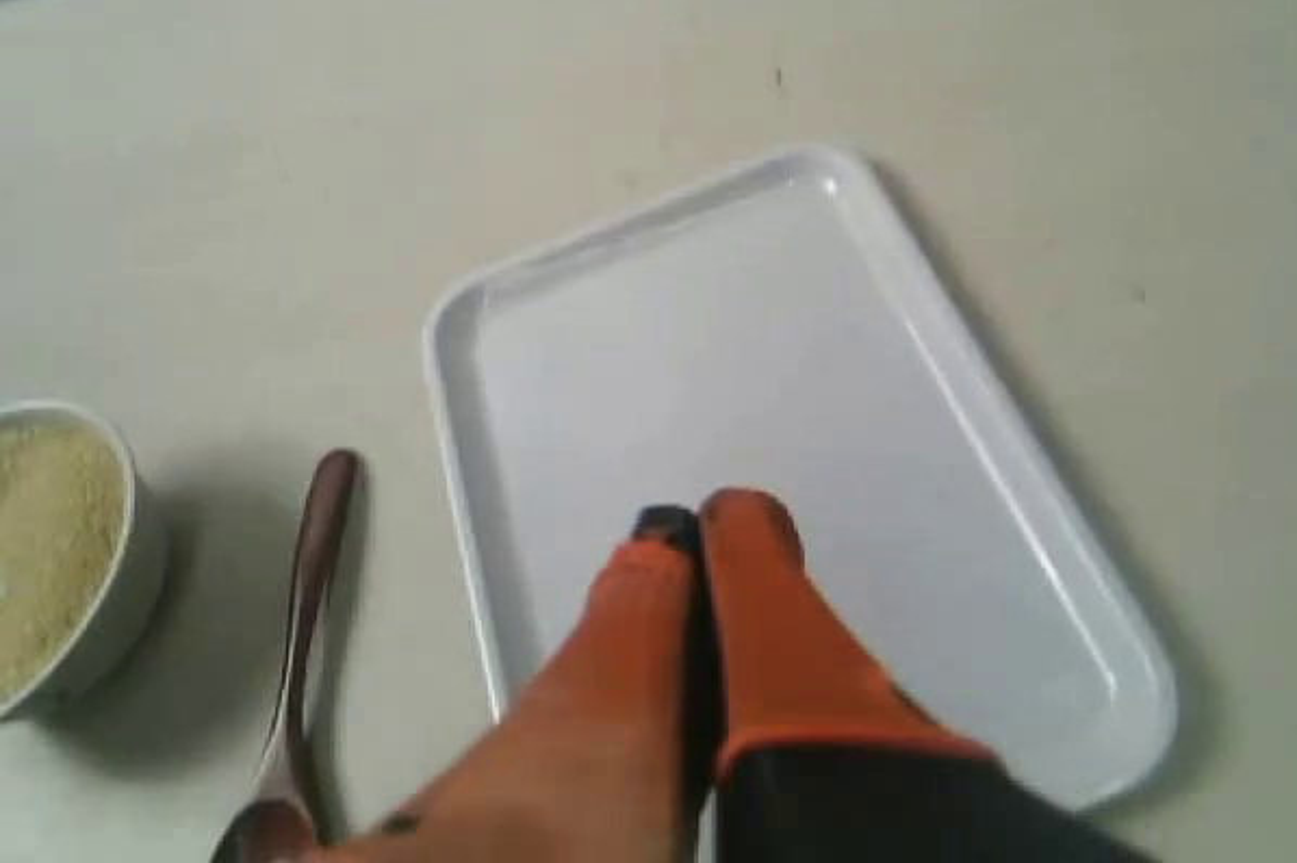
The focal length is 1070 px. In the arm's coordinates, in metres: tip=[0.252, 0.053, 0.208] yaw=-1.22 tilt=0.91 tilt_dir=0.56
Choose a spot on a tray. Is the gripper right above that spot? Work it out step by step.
Tray: pixel (760, 367)
Where the gripper would land: (876, 800)
Error right in the picture ~ -0.033 m
Error up in the picture ~ 0.149 m
Picture right, in the arm's axes = (cos(yaw), sin(yaw)) = (cos(-1.22), sin(-1.22)) = (0.344, -0.939)
Picture up, in the arm's axes = (-sin(yaw), cos(yaw)) = (0.939, 0.344)
Move = error right * picture right + error up * picture up = -0.033 * (0.344, -0.939) + 0.149 * (0.939, 0.344) = (0.129, 0.082) m
Goal = tip + move = (0.252, 0.053) + (0.129, 0.082) = (0.381, 0.135) m
Length of the move = sqrt(0.129**2 + 0.082**2) = 0.153 m
Lined up (within 0.02 m)? 0.153 >= 0.02, so no
